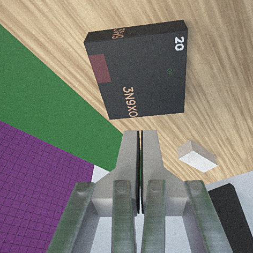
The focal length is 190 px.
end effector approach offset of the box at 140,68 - 8.0cm
